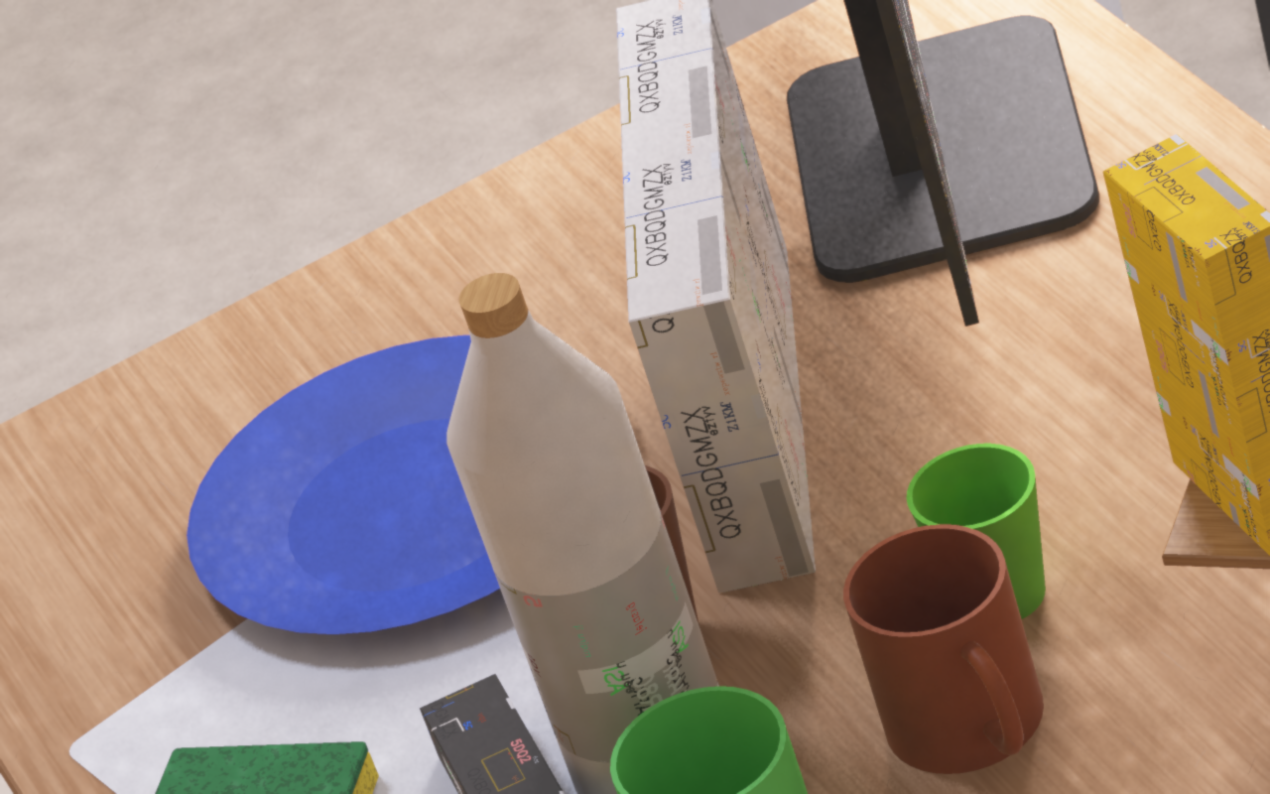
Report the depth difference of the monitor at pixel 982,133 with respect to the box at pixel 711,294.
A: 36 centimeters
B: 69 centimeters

A

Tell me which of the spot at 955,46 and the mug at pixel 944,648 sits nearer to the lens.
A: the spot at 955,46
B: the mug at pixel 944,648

B

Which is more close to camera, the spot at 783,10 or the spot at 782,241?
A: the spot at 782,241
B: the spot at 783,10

A

